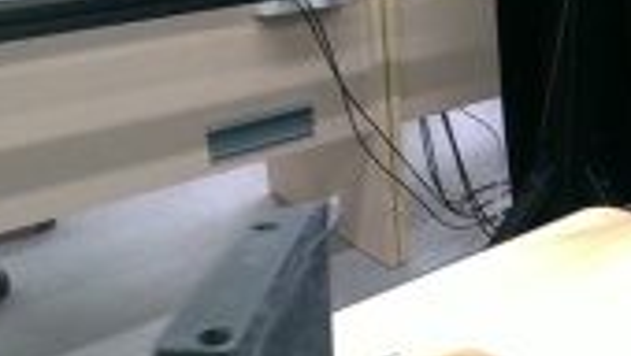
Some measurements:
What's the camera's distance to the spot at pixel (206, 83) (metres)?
1.463 metres
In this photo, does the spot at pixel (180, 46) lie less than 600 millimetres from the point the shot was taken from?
no
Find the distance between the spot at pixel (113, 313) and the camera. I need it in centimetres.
176.4 centimetres
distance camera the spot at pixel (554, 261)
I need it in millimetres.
518 millimetres
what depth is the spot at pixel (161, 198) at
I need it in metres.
2.313 metres
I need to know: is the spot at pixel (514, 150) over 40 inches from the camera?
yes
